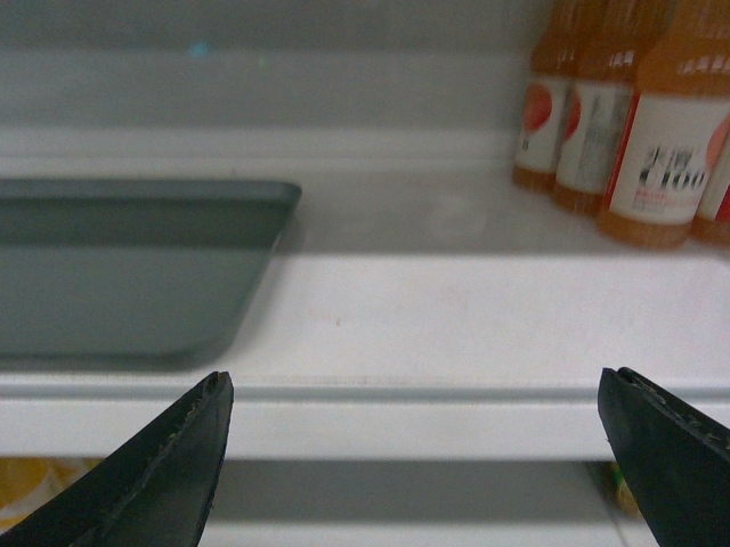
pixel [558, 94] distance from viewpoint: 41 centimetres
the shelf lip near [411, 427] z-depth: 21 centimetres
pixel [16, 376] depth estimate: 22 centimetres
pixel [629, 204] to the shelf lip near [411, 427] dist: 25 centimetres
